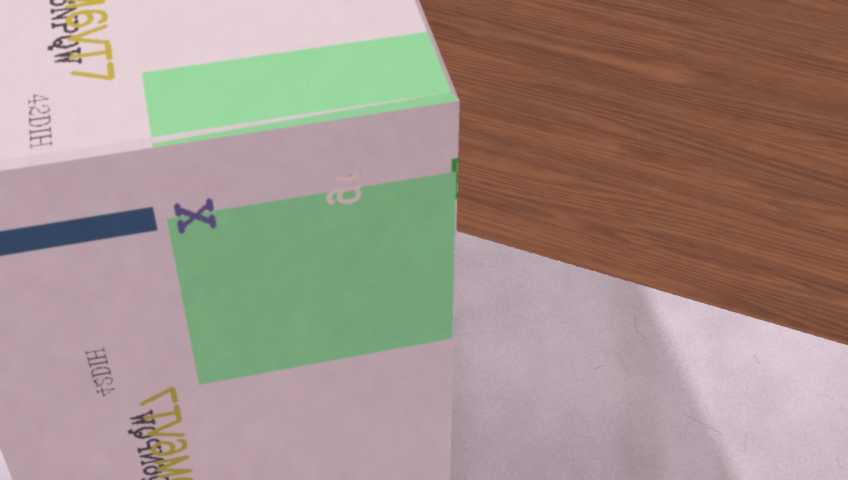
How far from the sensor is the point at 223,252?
0.157 m

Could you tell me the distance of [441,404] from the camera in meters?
0.189

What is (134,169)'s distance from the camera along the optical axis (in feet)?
0.476

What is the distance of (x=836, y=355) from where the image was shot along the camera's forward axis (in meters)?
0.372

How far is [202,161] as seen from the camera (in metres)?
0.147

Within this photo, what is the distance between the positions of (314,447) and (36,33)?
70 millimetres

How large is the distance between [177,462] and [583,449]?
0.604 ft

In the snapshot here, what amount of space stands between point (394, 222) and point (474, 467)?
0.642ft

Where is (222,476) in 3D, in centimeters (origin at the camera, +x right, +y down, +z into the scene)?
(-2.9, 3.4, 18.8)

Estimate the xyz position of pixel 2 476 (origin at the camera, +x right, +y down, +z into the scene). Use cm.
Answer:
(-11.0, 6.2, 34.3)

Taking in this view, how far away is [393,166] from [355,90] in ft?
0.034

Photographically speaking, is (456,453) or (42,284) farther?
(456,453)

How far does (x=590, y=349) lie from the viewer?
0.373 m

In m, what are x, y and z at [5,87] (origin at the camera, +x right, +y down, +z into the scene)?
(-0.048, -0.017, 0.150)

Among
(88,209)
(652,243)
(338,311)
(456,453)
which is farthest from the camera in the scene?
(652,243)

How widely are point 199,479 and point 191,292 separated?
0.039 metres

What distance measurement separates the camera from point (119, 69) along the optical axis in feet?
0.499

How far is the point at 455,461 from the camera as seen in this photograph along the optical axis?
13.65 inches

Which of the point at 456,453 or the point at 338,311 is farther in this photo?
the point at 456,453

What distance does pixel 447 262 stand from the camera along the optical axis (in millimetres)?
168

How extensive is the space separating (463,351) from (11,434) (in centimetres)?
21.2

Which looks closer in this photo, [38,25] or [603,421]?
[38,25]

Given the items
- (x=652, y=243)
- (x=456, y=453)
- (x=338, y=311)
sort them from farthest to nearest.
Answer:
(x=652, y=243) → (x=456, y=453) → (x=338, y=311)
